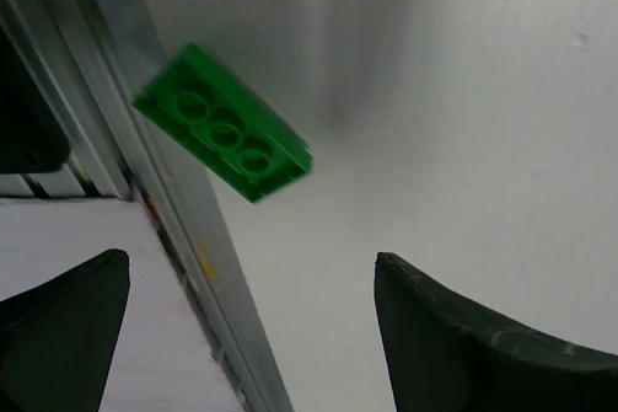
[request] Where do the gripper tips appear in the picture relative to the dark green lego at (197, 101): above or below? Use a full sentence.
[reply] In the picture, the gripper tips are below the dark green lego at (197, 101).
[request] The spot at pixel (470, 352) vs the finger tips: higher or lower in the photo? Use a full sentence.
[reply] The spot at pixel (470, 352) is lower in the photo.
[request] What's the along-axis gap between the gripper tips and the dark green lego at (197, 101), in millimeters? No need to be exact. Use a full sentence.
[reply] Along where the gripper points, the separation between its tips and the dark green lego at (197, 101) is 56 millimetres.
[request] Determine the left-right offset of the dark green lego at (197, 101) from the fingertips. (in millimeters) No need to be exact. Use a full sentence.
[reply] For the fingers to line up with the dark green lego at (197, 101), the hand should shift 19 millimetres left.
